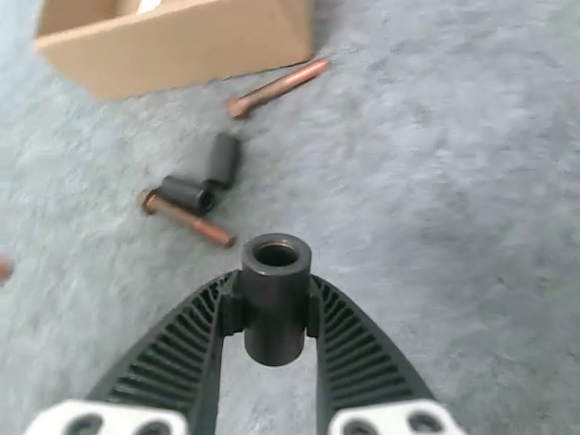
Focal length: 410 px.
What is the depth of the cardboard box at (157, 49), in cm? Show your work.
Real size ≈ 18.9 cm
Opposite edges: (37, 49), (312, 49)
Apparent size = 312 − 37 = 275 px
Distance from the camera = focal length × real size / apparent size = 410 × 18.9 / 275 = 28.2 cm
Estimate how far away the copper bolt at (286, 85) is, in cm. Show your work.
Real size ≈ 7.5 cm
Opposite edges: (227, 112), (328, 67)
Apparent size = √((328 − 227)² + (112 − 67)²) = 111 px
Distance from the camera = focal length × real size / apparent size = 410 × 7.5 / 111 = 27.7 cm
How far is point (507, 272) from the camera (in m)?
0.205
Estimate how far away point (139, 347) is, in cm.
9.3
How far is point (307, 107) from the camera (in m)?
0.276
